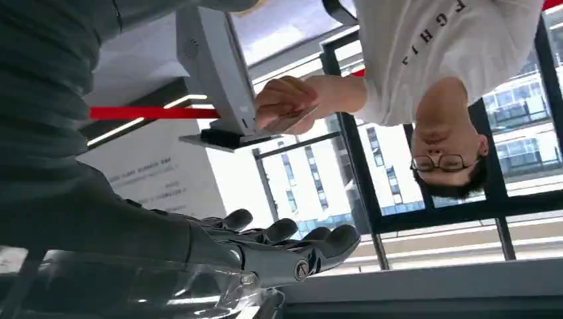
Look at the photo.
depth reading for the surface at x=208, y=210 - 3.29 meters
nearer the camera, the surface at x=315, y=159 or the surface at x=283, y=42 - the surface at x=283, y=42
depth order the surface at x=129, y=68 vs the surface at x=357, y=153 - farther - the surface at x=357, y=153
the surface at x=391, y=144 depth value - 3.25 meters
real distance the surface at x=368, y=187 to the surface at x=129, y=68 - 2.72 meters
